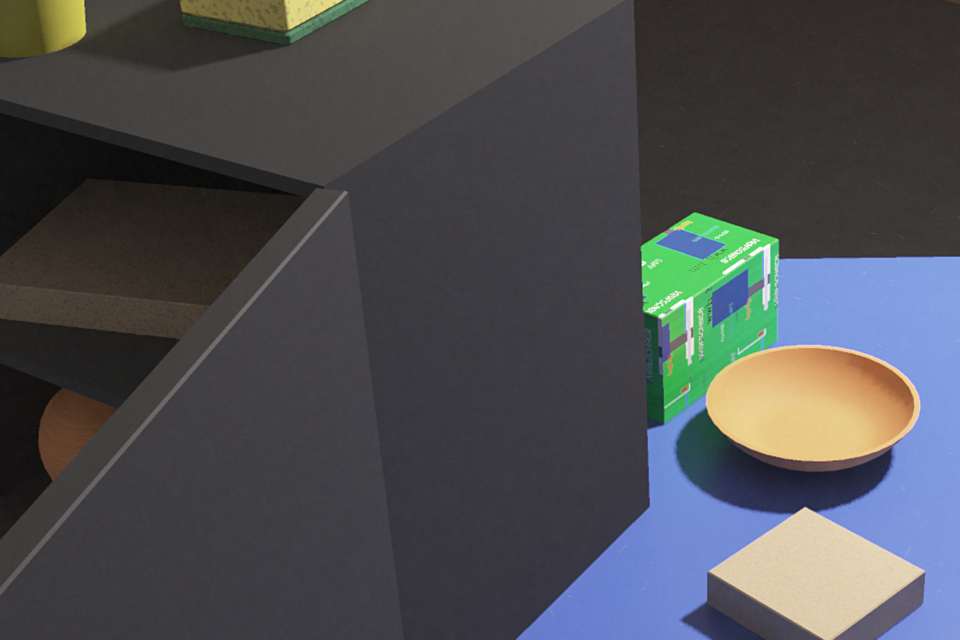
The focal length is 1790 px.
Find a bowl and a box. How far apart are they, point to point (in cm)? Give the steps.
Bowl: pixel (812, 407), depth: about 108.0 cm
Box: pixel (704, 307), depth: about 107.6 cm
Difference across the image: about 8.9 cm
Depth difference = 108.0 - 107.6 = 0.4 cm
Distance = sqrt(difference across the image^2 + depth difference^2) = sqrt(8.9^2 + 0.4^2) = 8.9 cm
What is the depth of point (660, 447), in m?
1.06
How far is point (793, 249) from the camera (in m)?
2.67
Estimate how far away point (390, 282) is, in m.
0.76
